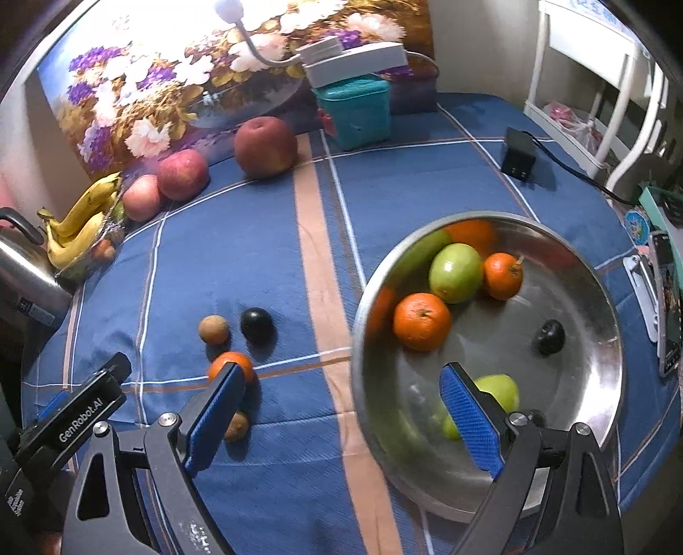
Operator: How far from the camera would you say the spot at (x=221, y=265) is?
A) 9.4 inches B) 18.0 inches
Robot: A
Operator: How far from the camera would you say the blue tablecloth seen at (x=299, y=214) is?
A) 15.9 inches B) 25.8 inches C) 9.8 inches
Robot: C
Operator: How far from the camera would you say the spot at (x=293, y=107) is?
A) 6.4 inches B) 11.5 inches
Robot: B
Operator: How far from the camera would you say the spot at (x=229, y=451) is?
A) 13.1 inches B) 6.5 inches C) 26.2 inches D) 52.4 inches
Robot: B
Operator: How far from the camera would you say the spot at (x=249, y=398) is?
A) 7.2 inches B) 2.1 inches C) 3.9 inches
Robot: A
